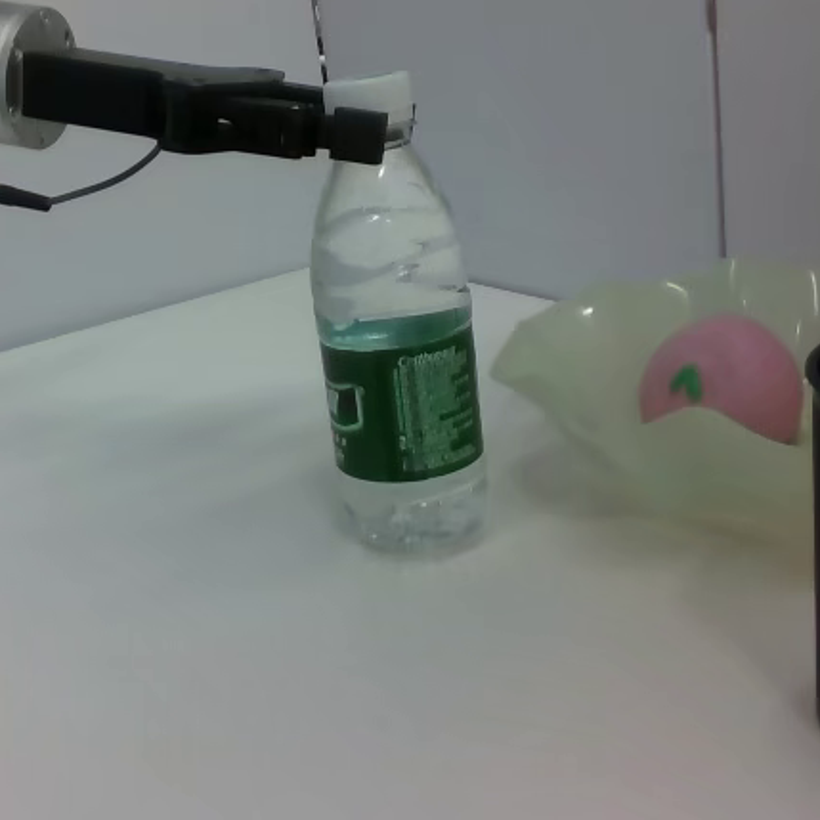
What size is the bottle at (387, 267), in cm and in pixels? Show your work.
Real span ≈ 18.6 cm
Endpoints: (362, 80), (427, 552)
Span in the image = √((427 - 362)² + (552 - 80)²) = 476 px
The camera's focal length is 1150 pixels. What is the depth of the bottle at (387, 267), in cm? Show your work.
Distance from the camera = focal length · real span / span in the image = 1150 · 18.6 / 476 = 44.9 cm
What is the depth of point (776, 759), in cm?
31.7
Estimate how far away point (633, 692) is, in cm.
35.5
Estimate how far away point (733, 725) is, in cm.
33.3
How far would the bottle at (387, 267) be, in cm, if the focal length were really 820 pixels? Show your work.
Distance from the camera = focal length · real span / span in the image = 820 · 18.6 / 476 = 32.0 cm
